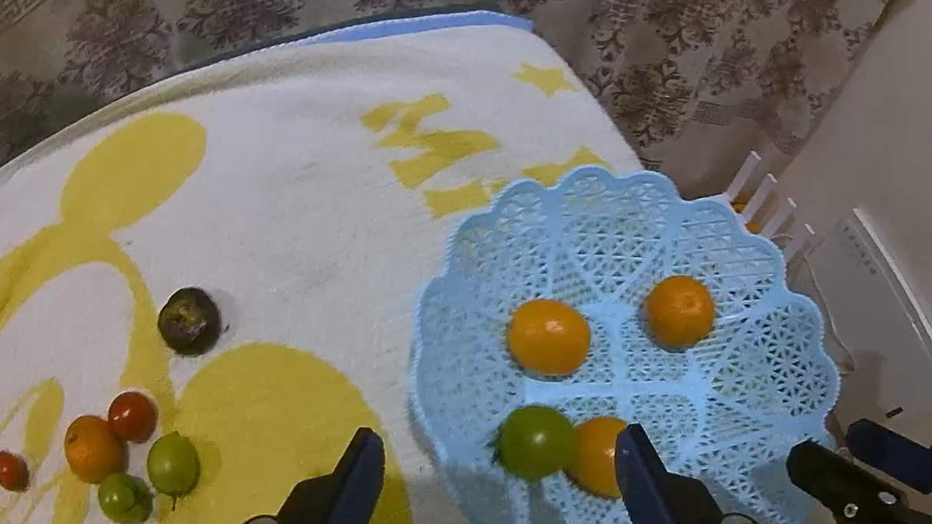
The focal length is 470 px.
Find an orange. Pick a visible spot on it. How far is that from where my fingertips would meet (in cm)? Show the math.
Where the fingertips would meet: pixel (498, 435), depth ≈ 13.1 cm
Orange: pixel (592, 456), depth ≈ 19.5 cm
Ahead = object depth - fingertip depth = 19.5 - 13.1 = 6.4 cm
Right of the fingertips ≈ 4.1 cm
Down from the fingertips ≈ 2.7 cm
Total distance = √(ahead² + right² + down²) = √(6.4² + 4.1² + 2.7²) = 8.1 cm
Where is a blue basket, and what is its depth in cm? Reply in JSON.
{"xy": [772, 298], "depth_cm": 23.6}
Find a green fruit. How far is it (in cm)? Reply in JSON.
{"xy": [534, 440], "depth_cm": 18.9}
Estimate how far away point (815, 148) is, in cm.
74.7
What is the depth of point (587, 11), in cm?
43.3
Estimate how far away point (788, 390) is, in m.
0.22
